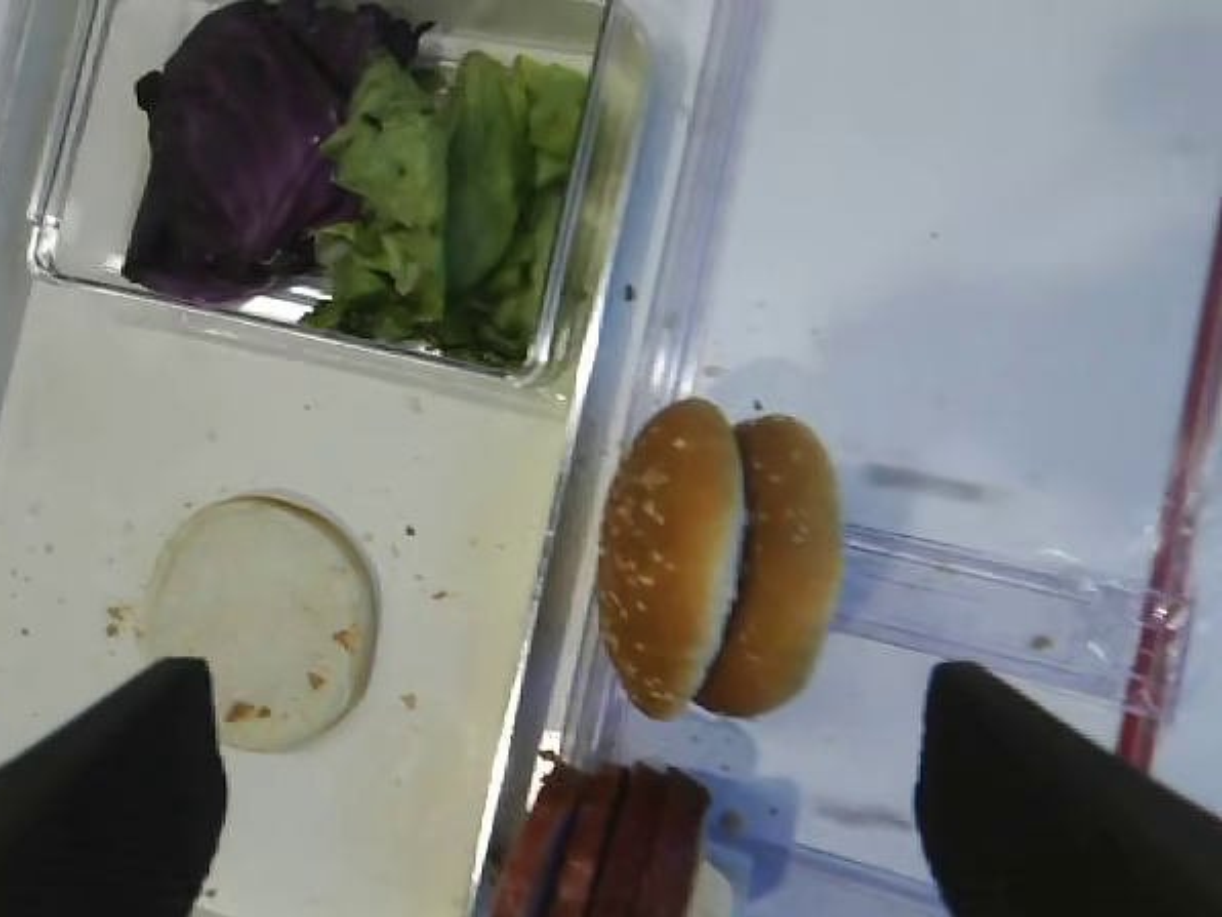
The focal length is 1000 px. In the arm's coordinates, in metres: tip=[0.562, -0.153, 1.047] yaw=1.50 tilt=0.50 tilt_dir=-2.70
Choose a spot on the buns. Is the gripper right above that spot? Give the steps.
Buns: pixel (714, 559)
Spot straight below the gripper: (709, 619)
Error right in the image ≈ 0.002 m
Error up in the image ≈ 0.016 m
Image right, in the arm's axes = (cos(yaw), sin(yaw)) = (cos(1.50), sin(1.50)) = (0.071, 0.997)
Image up, in the arm's axes = (-sin(yaw), cos(yaw)) = (-0.997, 0.071)
Move = error right × image right + error up × image up = 0.002 × (0.071, 0.997) + 0.016 × (-0.997, 0.071) = (-0.016, 0.003) m
New position = tip + move = (0.562, -0.153) + (-0.016, 0.003) = (0.546, -0.150) m
Length of the move = √((-0.016)² + 0.003²) = 0.016 m
Lined up (within 0.02 m)? 0.016 < 0.02, so yes
